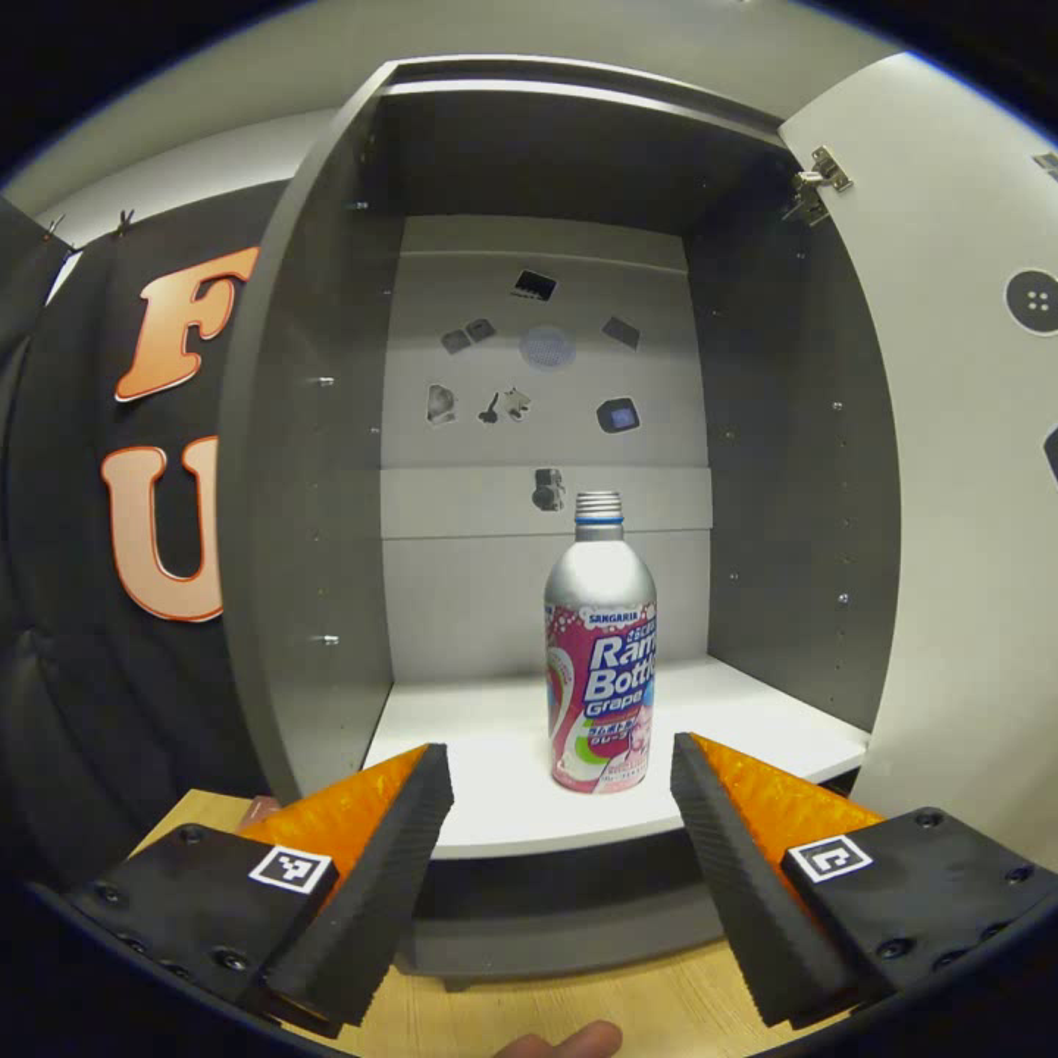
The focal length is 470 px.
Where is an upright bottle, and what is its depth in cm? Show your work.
Location: (603, 645)
Opposite edges: (544, 642), (656, 642)
Size in the image = 656 - 544 = 112 px
Actual size ≈ 6.0 cm
Depth = focal length × actual size / size in the image = 470 × 6.0 / 112 = 25.2 cm
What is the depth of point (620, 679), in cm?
23.6
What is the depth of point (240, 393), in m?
0.154
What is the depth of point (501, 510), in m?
0.461
